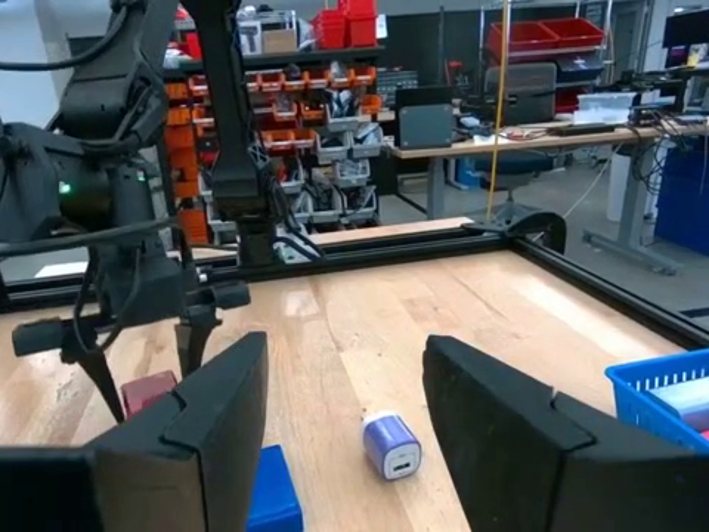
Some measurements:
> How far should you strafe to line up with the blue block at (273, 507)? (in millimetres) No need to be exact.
Left 25 mm.
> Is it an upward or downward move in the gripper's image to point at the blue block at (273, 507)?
Down.
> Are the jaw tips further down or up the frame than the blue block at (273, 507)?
Up.
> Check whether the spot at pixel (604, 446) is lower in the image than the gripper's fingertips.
Yes.
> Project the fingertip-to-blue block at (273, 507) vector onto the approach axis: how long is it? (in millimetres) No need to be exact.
121 mm.
